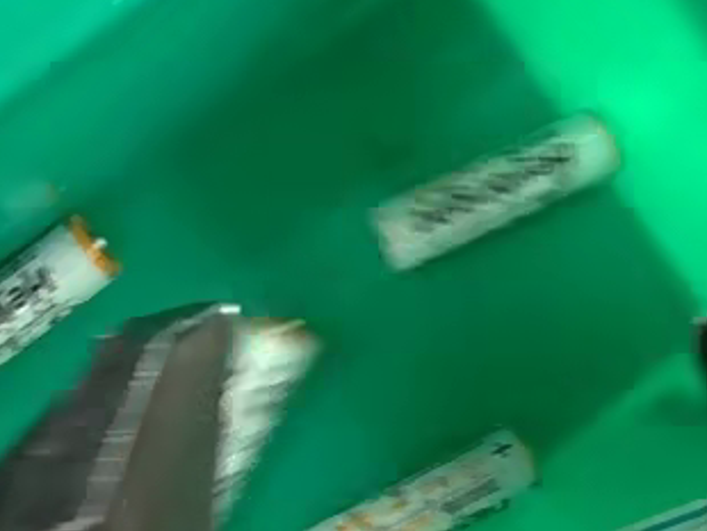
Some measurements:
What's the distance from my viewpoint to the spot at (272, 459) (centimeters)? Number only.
18.6
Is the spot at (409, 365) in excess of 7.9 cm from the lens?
Yes
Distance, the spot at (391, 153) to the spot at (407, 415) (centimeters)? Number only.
5.5
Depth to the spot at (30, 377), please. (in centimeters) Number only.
18.5
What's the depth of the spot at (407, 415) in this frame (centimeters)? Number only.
18.7
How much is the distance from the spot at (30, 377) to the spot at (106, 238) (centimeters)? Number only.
3.2
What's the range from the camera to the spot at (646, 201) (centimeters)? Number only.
18.6
